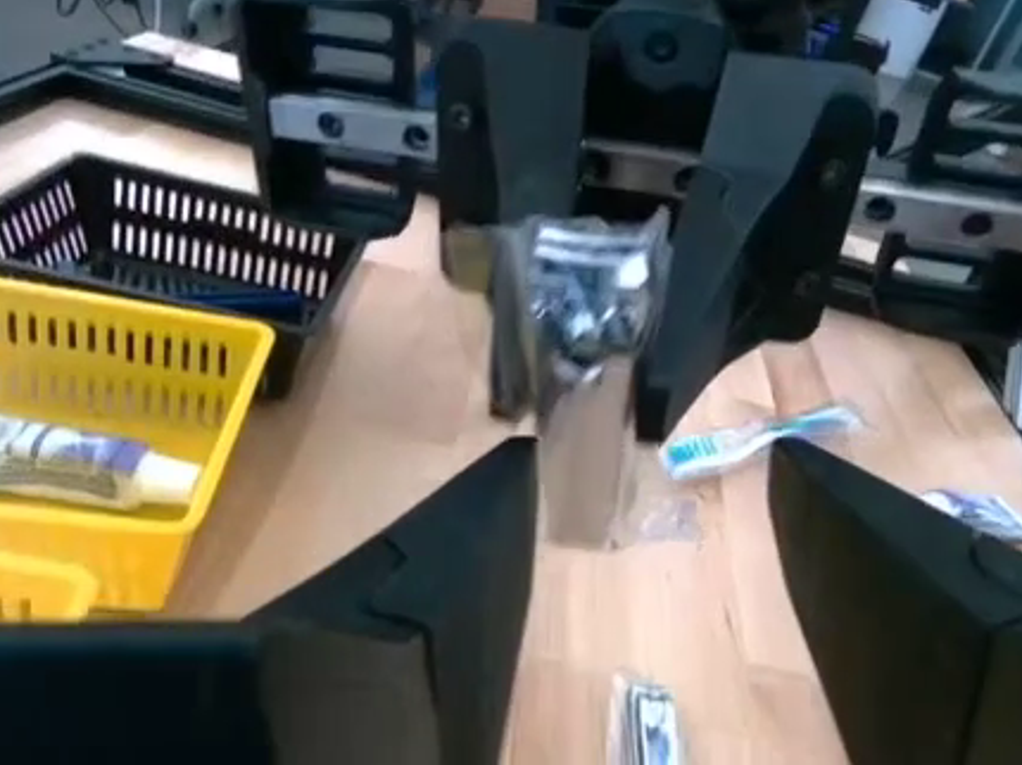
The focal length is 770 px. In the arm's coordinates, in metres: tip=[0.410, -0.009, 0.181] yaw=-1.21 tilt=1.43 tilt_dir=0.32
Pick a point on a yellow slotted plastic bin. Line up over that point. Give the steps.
Yellow slotted plastic bin: pixel (110, 364)
Spot straight below the gripper: below the picture
Gap right in the picture ≈ -0.175 m
Gap up in the picture ≈ 0.182 m
Picture right, in the arm's axes = (cos(yaw), sin(yaw)) = (cos(-1.21), sin(-1.21)) = (0.353, -0.936)
Picture up, in the arm's axes = (-sin(yaw), cos(yaw)) = (0.936, 0.353)
Move = gap right · picture right + gap up · picture up = -0.175 · (0.353, -0.936) + 0.182 · (0.936, 0.353) = (0.109, 0.228) m
Goal = tip + move = (0.410, -0.009) + (0.109, 0.228) = (0.519, 0.219) m
Distance to move = √(0.109² + 0.228²) = 0.253 m
Lined up already (within 0.02 m)? 0.253 ≥ 0.02, so no
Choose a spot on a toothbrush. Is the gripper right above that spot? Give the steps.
Toothbrush: pixel (702, 454)
Spot straight below the gripper: below the picture
Gap right in the picture ≈ 0.095 m
Gap up in the picture ≈ 0.244 m
Picture right, in the arm's axes = (cos(yaw), sin(yaw)) = (cos(-1.21), sin(-1.21)) = (0.353, -0.936)
Picture up, in the arm's axes = (-sin(yaw), cos(yaw)) = (0.936, 0.353)
Move = gap right · picture right + gap up · picture up = 0.095 · (0.353, -0.936) + 0.244 · (0.936, 0.353) = (0.262, -0.003) m
Goal = tip + move = (0.410, -0.009) + (0.262, -0.003) = (0.672, -0.012) m
Distance to move = √(0.262² + (-0.003)²) = 0.262 m
Lined up (within 0.02 m)? 0.262 ≥ 0.02, so no
